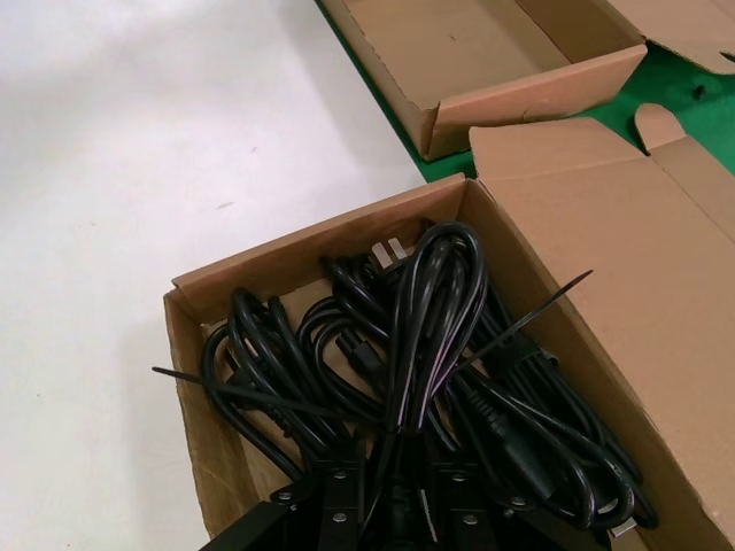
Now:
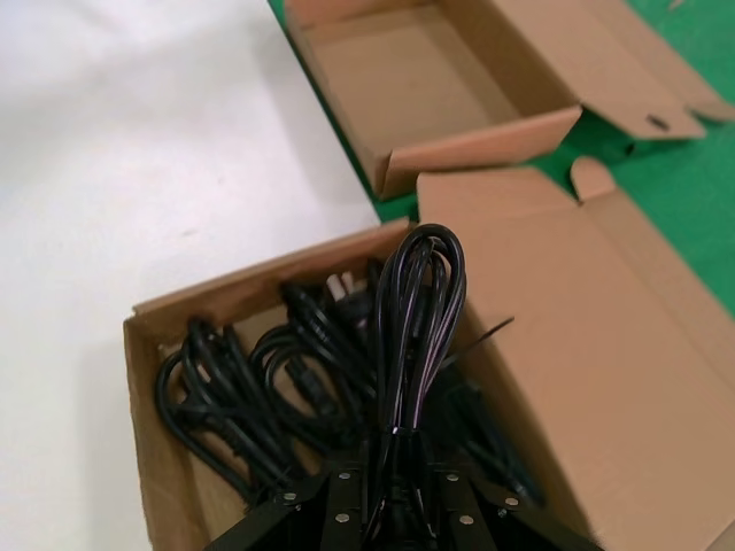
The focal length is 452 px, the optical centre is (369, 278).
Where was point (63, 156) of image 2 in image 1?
[92, 134]
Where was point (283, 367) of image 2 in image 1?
[333, 342]
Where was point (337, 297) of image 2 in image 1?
[384, 266]
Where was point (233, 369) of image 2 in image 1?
[281, 344]
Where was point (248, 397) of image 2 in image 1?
[300, 373]
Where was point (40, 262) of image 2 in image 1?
[75, 242]
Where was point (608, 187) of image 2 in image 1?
[677, 136]
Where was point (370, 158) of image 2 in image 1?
[415, 114]
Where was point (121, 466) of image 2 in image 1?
[168, 450]
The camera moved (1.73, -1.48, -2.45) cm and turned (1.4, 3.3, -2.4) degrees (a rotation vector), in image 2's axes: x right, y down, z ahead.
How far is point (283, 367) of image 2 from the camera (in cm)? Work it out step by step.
Match in image 1: (333, 342)
Lens distortion: small
With the camera's turn undone = (333, 342) rotated by (-1.4, -3.3, 2.4) degrees = (304, 352)
Parallax in x = 304 - 283 = 21 px
Pixels from centre = 304 - 369 = -65 px
Depth = (focal length * move right - pixels from centre * move ahead) / parallax = (452 * 1.73 - (-65) * (-2.45)) / 21 = (781.96 - 159.25) / 21 = 622.71 / 21 = 29.7 cm
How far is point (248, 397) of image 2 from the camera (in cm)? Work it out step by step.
Match in image 1: (300, 373)
Lens distortion: small
With the camera's turn undone = (300, 373) rotated by (-1.4, -3.3, 2.4) degrees = (268, 382)
Parallax in x = 268 - 248 = 20 px
Pixels from centre = 268 - 369 = -101 px
Depth = (focal length * move right - pixels from centre * move ahead) / parallax = (452 * 1.73 - (-101) * (-2.45)) / 20 = (781.96 - 247.45) / 20 = 534.51 / 20 = 26.7 cm
